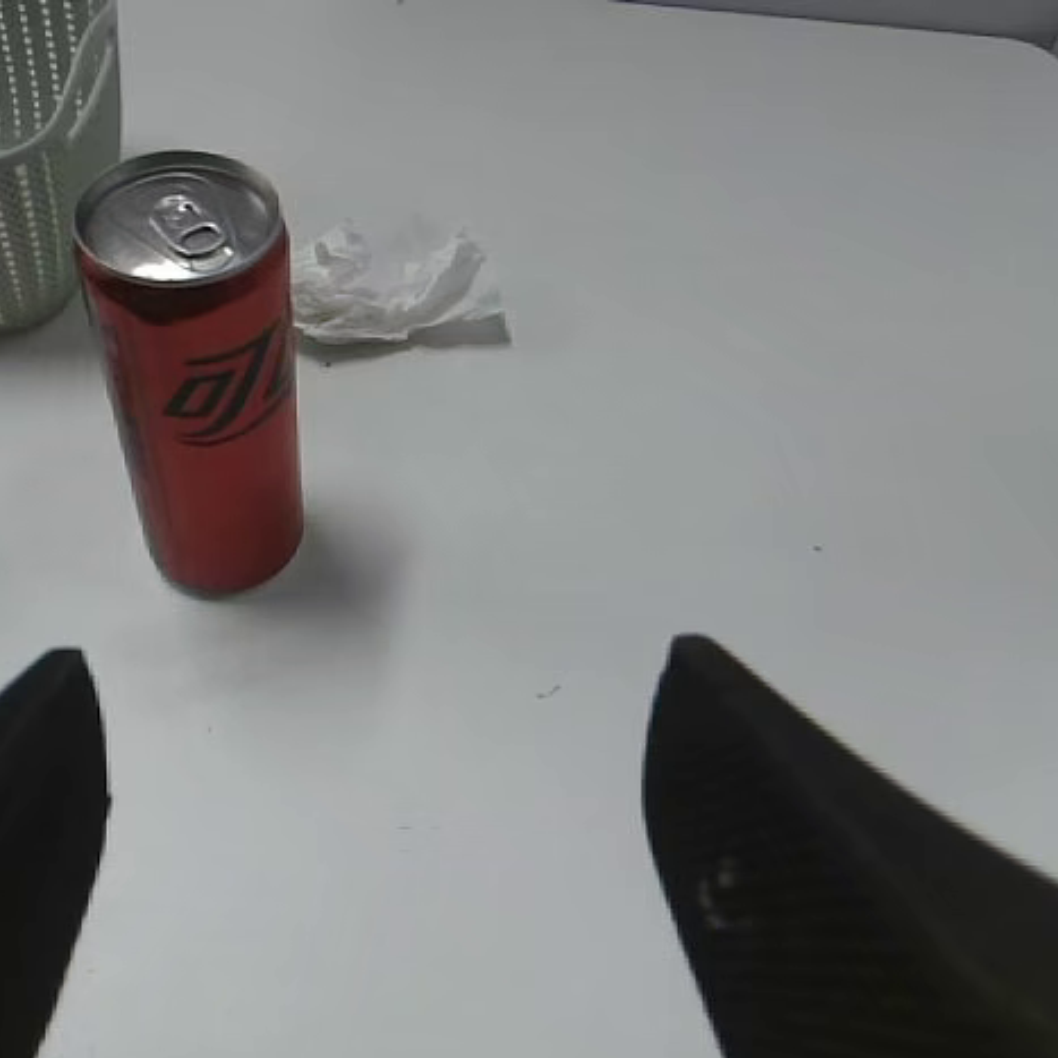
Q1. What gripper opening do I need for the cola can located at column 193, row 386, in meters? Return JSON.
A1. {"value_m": 0.054}

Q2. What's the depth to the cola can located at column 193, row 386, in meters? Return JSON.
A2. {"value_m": 0.300}

